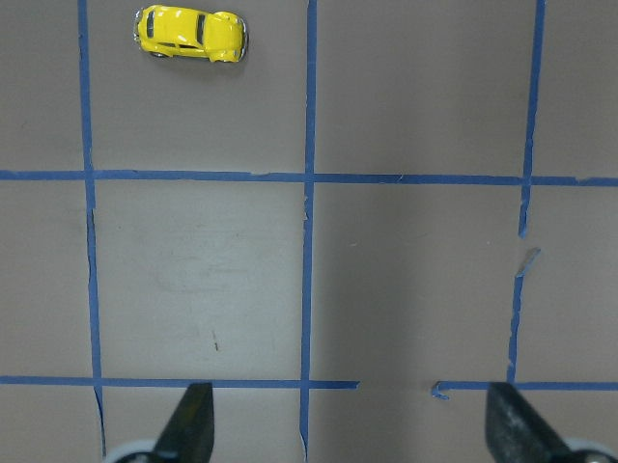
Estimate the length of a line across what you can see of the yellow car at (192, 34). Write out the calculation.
Real size ~ 11.3 cm
Edge pixels: (134, 28), (246, 40)
Size in pixels = sqrt((246 - 134)**2 + (40 - 28)**2) = 113 px
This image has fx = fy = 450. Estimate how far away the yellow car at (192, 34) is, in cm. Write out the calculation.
Depth = focal length * real size / size in pixels = 450 * 11.3 / 113 = 45.0 cm
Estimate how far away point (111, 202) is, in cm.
49.3
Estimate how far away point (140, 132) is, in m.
0.485
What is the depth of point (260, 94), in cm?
48.2
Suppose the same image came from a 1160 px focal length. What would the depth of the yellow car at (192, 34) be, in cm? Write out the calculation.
Depth = focal length * real size / size in pixels = 1160 * 11.3 / 113 = 116.0 cm
